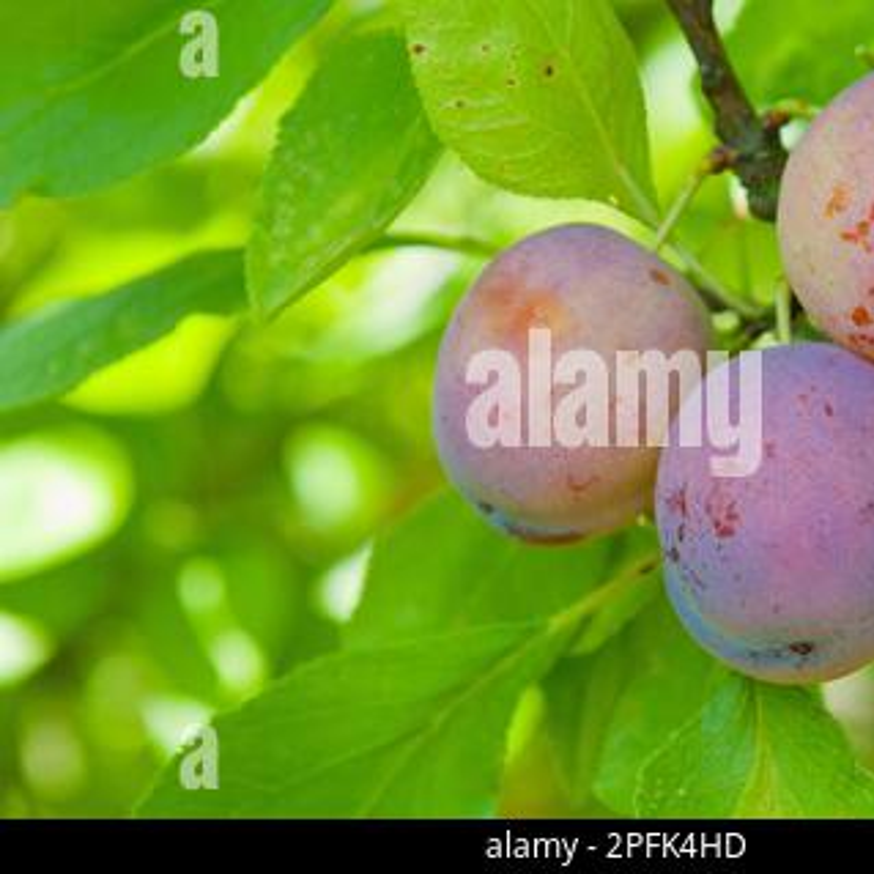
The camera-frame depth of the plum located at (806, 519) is 423 mm.
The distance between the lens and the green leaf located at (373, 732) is 504 mm.
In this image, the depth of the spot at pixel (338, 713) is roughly 505 mm.
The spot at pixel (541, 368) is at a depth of 444 mm.
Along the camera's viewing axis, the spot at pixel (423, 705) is 506 mm out.
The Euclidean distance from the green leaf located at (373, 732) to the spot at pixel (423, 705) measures 9 mm.
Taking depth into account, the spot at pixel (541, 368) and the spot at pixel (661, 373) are 17 mm apart.
